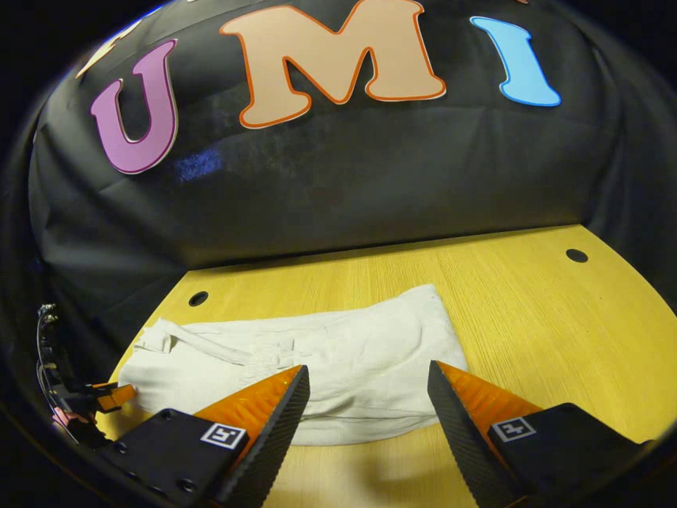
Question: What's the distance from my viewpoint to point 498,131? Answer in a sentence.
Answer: From the viewpoint of this photo, point 498,131 is 358 millimeters away.

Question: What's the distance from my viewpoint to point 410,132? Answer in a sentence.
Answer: From the viewpoint of this photo, point 410,132 is 381 millimeters away.

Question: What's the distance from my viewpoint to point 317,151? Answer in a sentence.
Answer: From the viewpoint of this photo, point 317,151 is 403 millimeters away.

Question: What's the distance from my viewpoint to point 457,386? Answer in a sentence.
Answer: From the viewpoint of this photo, point 457,386 is 104 millimeters away.

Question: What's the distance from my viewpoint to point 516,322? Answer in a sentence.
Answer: From the viewpoint of this photo, point 516,322 is 297 millimeters away.

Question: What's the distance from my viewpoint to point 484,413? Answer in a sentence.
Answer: From the viewpoint of this photo, point 484,413 is 75 millimeters away.

